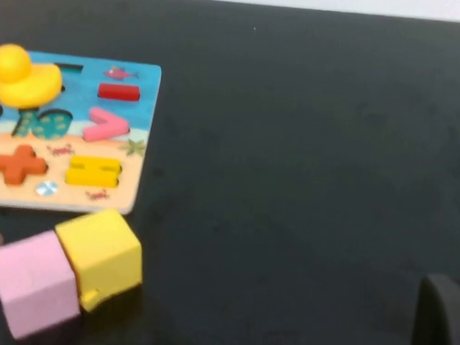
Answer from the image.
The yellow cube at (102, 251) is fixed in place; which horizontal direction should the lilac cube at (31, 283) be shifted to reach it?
Right

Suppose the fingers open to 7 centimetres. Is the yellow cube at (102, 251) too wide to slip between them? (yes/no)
No

